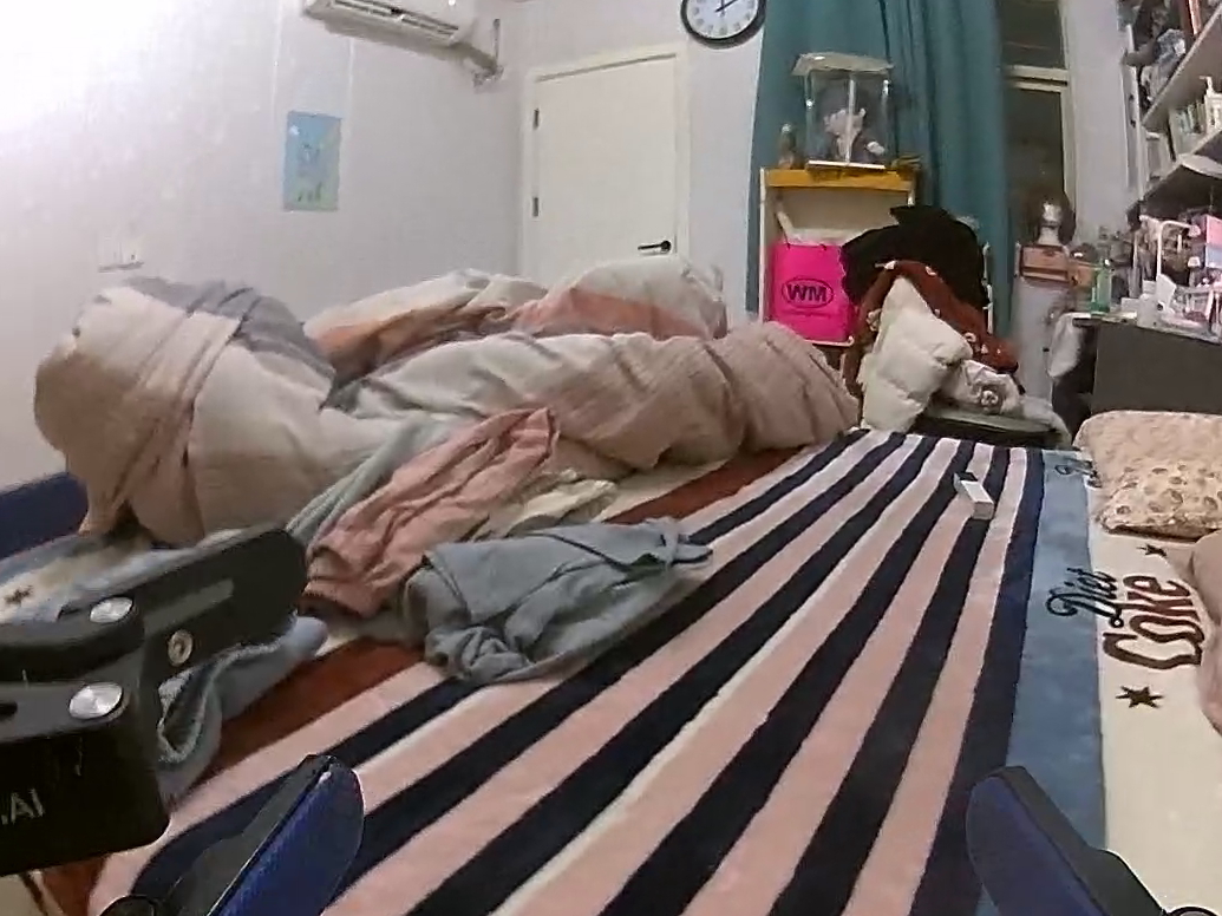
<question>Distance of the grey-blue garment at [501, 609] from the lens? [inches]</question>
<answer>~20.5in</answer>
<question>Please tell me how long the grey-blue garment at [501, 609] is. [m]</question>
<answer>~0.221m</answer>
